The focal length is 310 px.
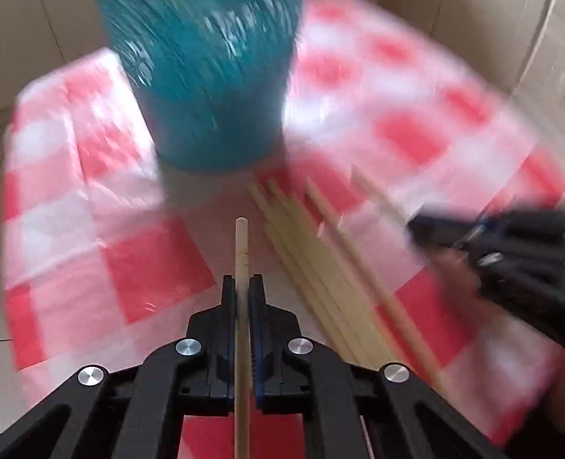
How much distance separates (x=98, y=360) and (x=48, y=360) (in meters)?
0.03

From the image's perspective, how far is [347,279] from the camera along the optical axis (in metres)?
0.18

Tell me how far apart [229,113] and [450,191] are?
0.17m

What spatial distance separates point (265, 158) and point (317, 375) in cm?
17.4

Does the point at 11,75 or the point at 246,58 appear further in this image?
the point at 11,75

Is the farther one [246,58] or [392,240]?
[392,240]

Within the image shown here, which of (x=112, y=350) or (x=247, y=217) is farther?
(x=247, y=217)

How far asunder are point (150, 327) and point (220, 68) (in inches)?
5.48

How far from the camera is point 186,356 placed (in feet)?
0.24

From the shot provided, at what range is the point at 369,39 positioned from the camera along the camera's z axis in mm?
328

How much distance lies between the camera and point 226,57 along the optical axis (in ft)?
0.42

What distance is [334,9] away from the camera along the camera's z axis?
36.6 centimetres

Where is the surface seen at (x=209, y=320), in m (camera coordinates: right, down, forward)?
(-0.022, 0.029, 0.095)

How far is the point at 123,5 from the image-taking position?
0.10 metres

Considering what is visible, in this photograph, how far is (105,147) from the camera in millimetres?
214

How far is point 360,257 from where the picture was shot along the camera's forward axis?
0.19 metres

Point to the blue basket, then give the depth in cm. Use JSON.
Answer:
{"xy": [208, 42], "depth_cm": 11.8}

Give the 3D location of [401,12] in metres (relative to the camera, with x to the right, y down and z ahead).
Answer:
(0.435, -0.711, 0.820)
